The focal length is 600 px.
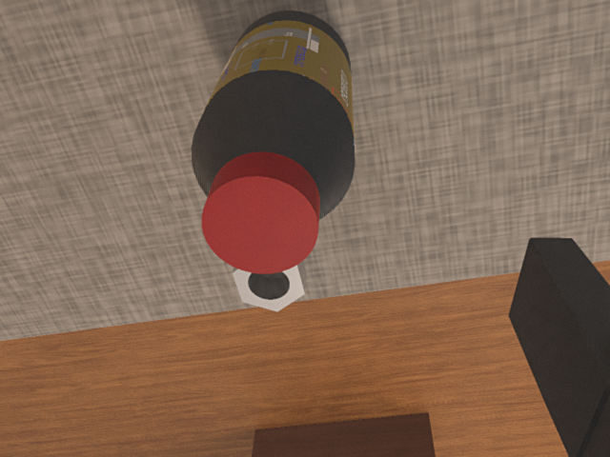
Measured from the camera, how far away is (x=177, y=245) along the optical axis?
301 mm

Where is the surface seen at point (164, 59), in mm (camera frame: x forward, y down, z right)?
(248, -70, -58)

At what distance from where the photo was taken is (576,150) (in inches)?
10.30

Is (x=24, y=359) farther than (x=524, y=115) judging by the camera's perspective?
Yes

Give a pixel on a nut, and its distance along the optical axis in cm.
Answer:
(271,288), 30.4 cm

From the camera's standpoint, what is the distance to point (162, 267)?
31.0 centimetres

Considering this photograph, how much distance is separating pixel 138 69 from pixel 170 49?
0.02 metres

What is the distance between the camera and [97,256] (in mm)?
308

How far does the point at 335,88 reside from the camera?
0.19m

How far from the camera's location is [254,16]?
23.6 cm

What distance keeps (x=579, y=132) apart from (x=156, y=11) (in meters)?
0.18

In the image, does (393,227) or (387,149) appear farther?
(393,227)

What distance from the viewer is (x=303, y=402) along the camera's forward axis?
1.70 metres

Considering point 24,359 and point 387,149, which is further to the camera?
point 24,359

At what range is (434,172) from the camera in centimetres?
27.1

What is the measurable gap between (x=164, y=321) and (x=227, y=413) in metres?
0.38

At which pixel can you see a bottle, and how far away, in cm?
(275, 143), 15.8 cm

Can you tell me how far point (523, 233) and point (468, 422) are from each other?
1.57m

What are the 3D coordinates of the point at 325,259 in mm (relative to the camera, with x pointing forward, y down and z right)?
(302, 16, 10)
